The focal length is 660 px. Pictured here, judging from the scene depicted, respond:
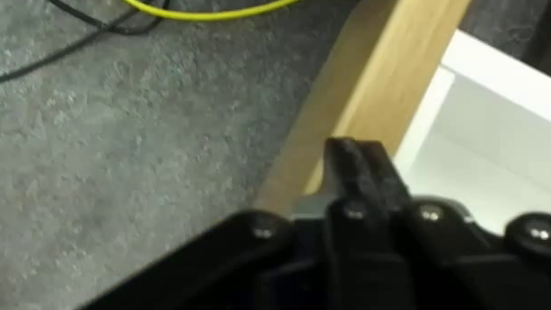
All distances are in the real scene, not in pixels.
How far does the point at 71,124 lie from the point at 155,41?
0.621ft

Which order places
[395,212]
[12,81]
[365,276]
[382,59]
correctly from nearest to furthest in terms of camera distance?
[365,276]
[395,212]
[382,59]
[12,81]

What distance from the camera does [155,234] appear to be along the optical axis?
40.82 inches

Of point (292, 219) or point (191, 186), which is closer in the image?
point (292, 219)

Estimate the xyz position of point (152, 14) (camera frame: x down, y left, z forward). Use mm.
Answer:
(-227, 200, 1043)

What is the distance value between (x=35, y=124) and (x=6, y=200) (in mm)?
128

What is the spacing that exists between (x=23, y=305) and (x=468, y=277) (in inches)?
40.77

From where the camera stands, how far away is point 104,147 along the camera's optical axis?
40.78 inches

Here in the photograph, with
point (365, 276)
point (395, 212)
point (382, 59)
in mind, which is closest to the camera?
point (365, 276)

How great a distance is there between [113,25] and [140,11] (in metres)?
0.049

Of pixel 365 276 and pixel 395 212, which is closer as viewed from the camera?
pixel 365 276

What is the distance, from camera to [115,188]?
1.035 metres

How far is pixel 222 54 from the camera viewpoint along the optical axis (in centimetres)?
104.7

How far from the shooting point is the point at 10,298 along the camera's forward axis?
3.360ft

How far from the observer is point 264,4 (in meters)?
1.038

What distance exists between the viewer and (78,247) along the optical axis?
3.383 ft

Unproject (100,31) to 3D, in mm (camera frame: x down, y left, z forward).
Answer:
(-199, 283, 1036)

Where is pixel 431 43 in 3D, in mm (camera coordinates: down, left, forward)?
(-33, -45, 193)

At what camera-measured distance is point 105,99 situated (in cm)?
103.7

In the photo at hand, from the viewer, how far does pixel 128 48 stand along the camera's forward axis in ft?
3.415

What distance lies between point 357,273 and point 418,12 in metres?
0.111

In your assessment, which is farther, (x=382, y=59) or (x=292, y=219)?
(x=382, y=59)

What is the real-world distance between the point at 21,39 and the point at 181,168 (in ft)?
1.099
